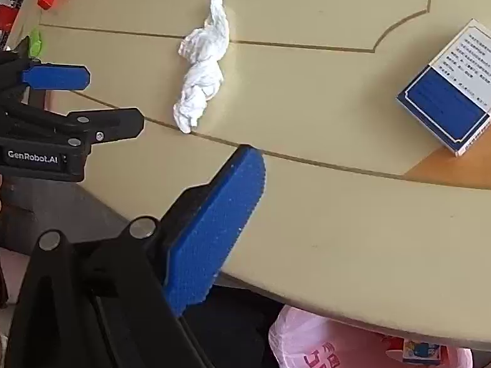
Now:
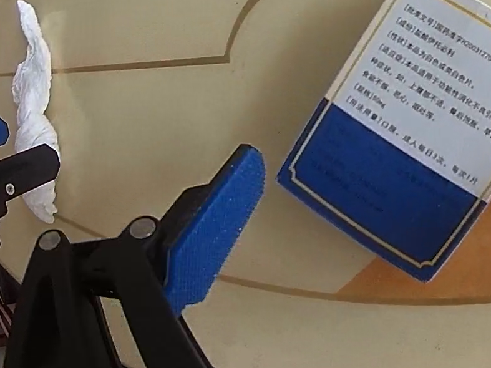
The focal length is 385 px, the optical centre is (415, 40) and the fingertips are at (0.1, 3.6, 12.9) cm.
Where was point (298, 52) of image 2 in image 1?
[413, 52]
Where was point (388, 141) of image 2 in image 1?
[452, 84]
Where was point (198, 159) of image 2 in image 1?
[341, 100]
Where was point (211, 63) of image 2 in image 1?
[363, 52]
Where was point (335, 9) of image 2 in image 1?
[436, 36]
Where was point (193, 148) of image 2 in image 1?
[340, 93]
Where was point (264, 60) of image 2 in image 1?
[395, 54]
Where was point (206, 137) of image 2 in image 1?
[352, 87]
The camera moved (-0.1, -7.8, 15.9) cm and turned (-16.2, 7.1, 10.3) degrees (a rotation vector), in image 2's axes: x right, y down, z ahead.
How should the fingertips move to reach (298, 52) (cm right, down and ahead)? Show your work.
Same point in image 1: (413, 52)
Lens distortion: small
With the camera's turn undone = (413, 52) rotated by (16.2, -7.1, -10.3) degrees = (356, -54)
Parallax in y = -54 - 52 = -106 px
Pixels from centre = -54 - 40 = -94 px
Depth = (focal length * move down - pixels from centre * move ahead) / parallax = (385 * (-7.8) - (-94) * 15.9) / (-106) = (-3003 - (-1494.6)) / (-106) = -1508.4 / (-106) = 14.2 cm
Right of the camera: about -4.5 cm
Down from the camera: about 0.5 cm
Offset = (right, down, depth) - fingertips = (-4.5, 0.5, 14.2) - (0.1, 3.6, 12.9) = (-4.6, -3.1, 1.3) cm
Would closing now pinch that exact spot? no
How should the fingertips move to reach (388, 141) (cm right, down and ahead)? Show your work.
Same point in image 1: (452, 84)
Lens distortion: small
With the camera's turn undone = (452, 84) rotated by (16.2, -7.1, -10.3) degrees = (402, -28)
Parallax in y = -28 - 141 = -169 px
Pixels from centre = -28 - 40 = -68 px
Depth = (focal length * move down - pixels from centre * move ahead) / parallax = (385 * (-7.8) - (-68) * 15.9) / (-169) = (-3003 - (-1081.2)) / (-169) = -1921.8 / (-169) = 11.4 cm
Right of the camera = (x - centre x) * depth / focal length = (388 - 415) * 11.4 / 385 = -0.8 cm
Down from the camera = (y - centre y) * depth / focal length = (141 - 40) * 11.4 / 385 = 3.0 cm
Offset = (right, down, depth) - fingertips = (-0.8, 3.0, 11.4) - (0.1, 3.6, 12.9) = (-0.9, -0.6, -1.5) cm
Would closing now pinch that exact spot? yes
